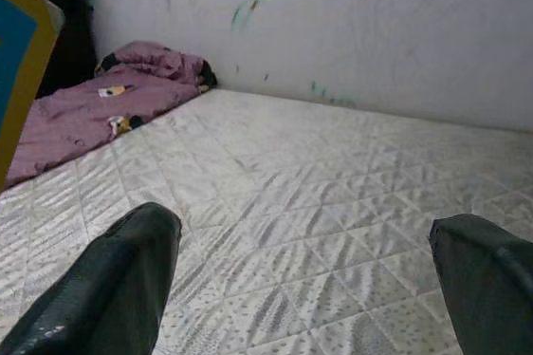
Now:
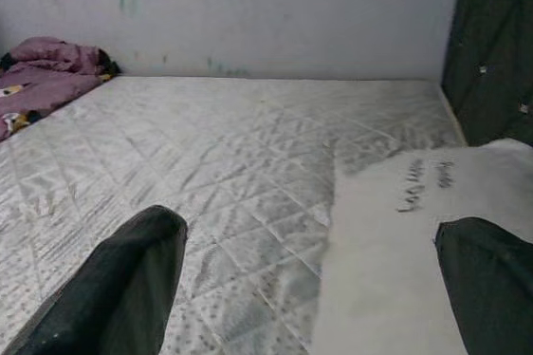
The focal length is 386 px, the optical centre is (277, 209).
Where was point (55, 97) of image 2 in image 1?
[157, 104]
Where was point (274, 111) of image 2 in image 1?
[389, 151]
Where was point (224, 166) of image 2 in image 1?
[350, 211]
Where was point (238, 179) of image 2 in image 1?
[370, 230]
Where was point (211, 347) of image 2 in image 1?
out of view
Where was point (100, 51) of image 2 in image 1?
[204, 62]
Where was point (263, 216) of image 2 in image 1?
[409, 283]
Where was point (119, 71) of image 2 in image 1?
[217, 84]
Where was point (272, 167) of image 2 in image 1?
[405, 220]
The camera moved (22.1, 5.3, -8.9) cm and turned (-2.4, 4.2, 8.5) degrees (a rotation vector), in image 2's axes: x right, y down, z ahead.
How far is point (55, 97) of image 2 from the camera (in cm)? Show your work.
Same point in image 1: (157, 104)
Lens distortion: small
With the camera's turn undone = (157, 104) rotated by (2.4, -4.2, -8.5) degrees = (107, 105)
Parallax in x = 107 - 55 = 52 px
Pixels from centre = 107 - 277 = -170 px
Depth = (focal length * move right - pixels from centre * move ahead) / parallax = (386 * 22.1 - (-170) * (-8.9)) / 52 = (8530.6 - 1513) / 52 = 7017.6 / 52 = 135.0 cm
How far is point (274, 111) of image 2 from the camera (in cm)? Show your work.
Same point in image 1: (389, 151)
Lens distortion: small
With the camera's turn undone = (389, 151) rotated by (2.4, -4.2, -8.5) degrees = (349, 122)
Parallax in x = 349 - 274 = 75 px
Pixels from centre = 349 - 277 = 72 px
Depth = (focal length * move right - pixels from centre * move ahead) / parallax = (386 * 22.1 - 72 * (-8.9)) / 75 = (8530.6 - (-640.8)) / 75 = 9171.4 / 75 = 122.3 cm
